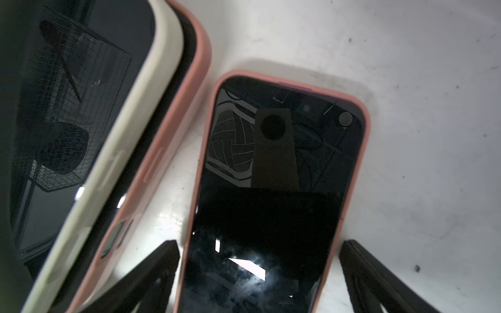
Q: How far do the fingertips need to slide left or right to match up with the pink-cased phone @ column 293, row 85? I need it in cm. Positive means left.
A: -1.7
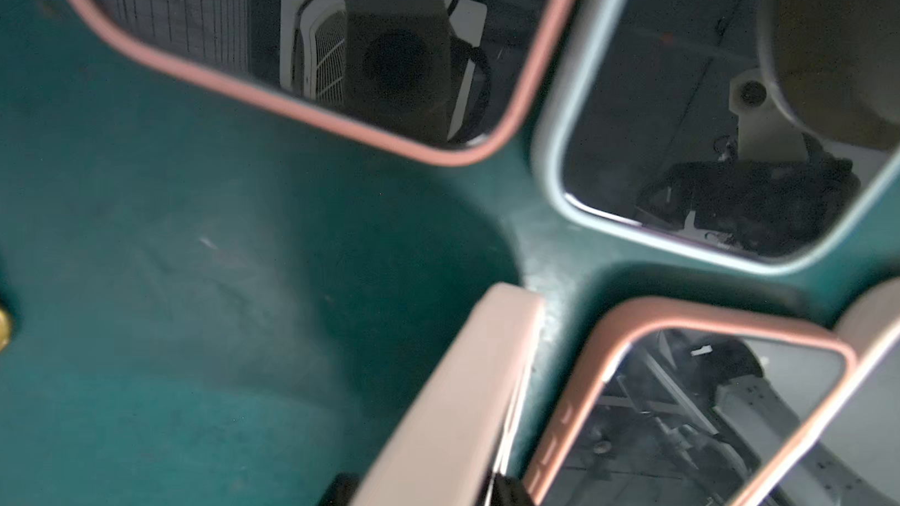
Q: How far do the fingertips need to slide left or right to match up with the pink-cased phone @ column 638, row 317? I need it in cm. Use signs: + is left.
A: -5.3
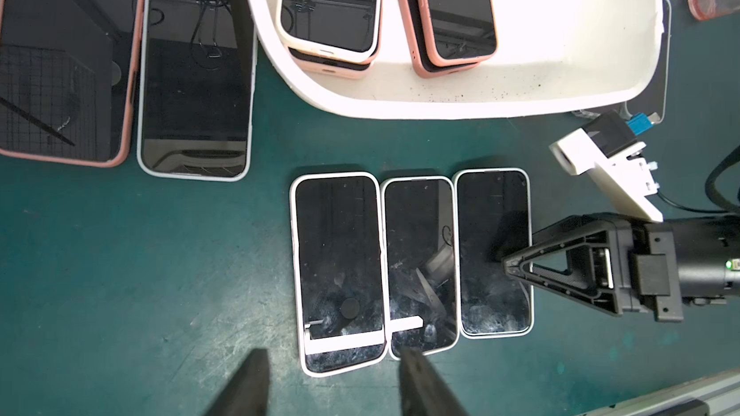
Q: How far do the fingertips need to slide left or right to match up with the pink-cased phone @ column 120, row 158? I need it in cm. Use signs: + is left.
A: 14.6
